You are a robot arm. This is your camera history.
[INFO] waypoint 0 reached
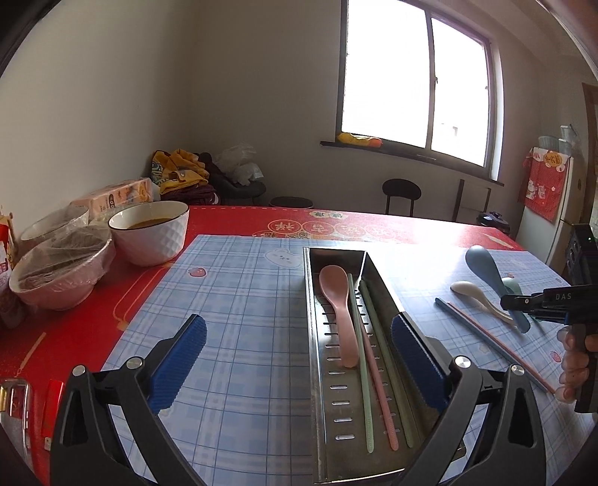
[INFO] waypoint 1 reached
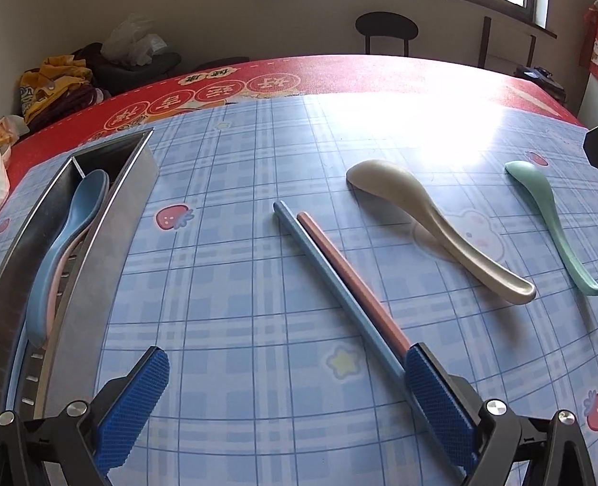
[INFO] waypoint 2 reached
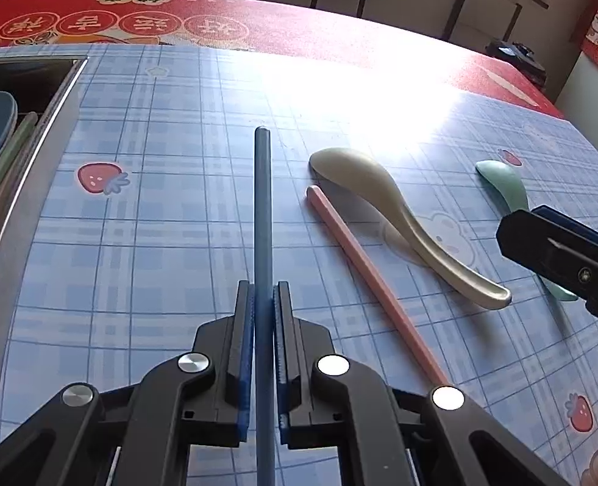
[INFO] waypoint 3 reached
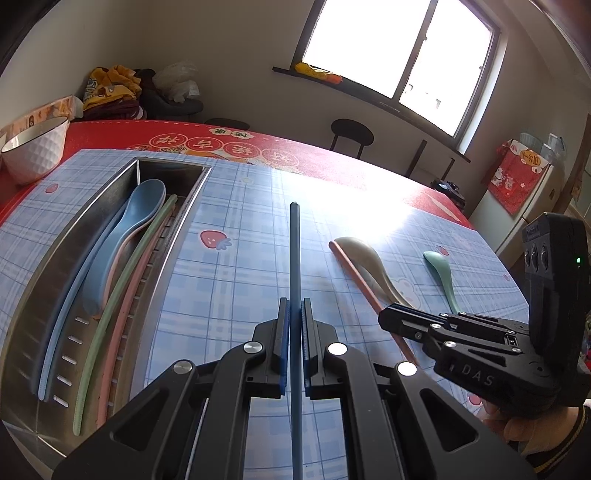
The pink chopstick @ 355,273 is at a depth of 8.0 inches.
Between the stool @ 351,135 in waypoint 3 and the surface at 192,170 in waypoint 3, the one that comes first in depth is the surface at 192,170 in waypoint 3.
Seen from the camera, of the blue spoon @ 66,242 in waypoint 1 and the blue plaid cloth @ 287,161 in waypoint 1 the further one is the blue plaid cloth.
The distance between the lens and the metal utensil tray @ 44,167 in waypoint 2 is 5.7 inches.
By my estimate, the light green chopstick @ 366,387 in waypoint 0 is 6.2 inches from the camera.
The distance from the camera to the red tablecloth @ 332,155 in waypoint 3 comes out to 20.0 inches.
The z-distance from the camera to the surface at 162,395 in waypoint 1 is 4.3 inches.
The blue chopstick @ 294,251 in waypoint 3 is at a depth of 5.6 inches.
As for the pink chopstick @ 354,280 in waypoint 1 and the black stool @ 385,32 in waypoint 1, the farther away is the black stool.
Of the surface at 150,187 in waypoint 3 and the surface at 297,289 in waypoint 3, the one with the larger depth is the surface at 150,187 in waypoint 3.
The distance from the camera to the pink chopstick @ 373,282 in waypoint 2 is 6.9 inches.
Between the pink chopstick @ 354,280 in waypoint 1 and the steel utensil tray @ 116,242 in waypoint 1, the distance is 5.5 inches.
